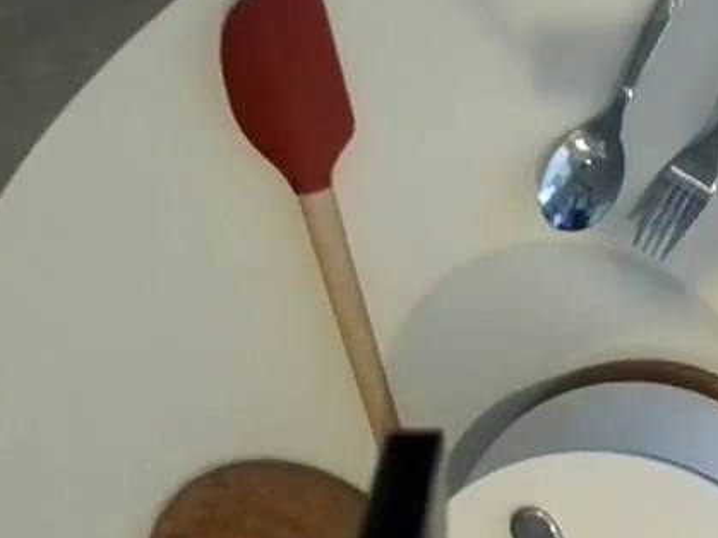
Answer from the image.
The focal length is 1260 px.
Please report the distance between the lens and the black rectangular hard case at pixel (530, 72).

The camera can't see the black rectangular hard case from here.

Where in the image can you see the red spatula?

(288, 79)

